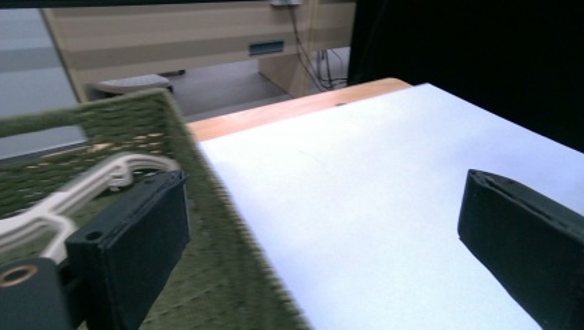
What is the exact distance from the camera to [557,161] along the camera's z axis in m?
0.498

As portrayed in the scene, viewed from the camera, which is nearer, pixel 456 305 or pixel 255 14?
pixel 456 305

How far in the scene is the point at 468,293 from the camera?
0.973 ft

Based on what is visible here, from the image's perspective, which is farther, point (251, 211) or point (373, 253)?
point (251, 211)

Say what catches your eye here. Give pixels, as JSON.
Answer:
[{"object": "hanger", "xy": [88, 186]}]

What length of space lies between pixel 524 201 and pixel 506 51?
1.173 meters

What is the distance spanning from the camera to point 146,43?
1277 mm

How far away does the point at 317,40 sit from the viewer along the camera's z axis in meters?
1.711

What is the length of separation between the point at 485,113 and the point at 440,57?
0.707 metres

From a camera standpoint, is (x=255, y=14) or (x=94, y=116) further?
(x=255, y=14)

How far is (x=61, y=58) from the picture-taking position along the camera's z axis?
3.693 ft

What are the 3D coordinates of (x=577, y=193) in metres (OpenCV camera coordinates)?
(0.420, 0.041, 0.436)

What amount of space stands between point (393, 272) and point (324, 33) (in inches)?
64.74

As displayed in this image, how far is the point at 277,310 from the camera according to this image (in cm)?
16.6

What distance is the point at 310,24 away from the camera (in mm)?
1631

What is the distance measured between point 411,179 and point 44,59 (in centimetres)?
132.4

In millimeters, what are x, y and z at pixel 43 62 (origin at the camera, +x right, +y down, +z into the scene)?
(-911, -377, 1086)

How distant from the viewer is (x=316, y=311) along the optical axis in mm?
272
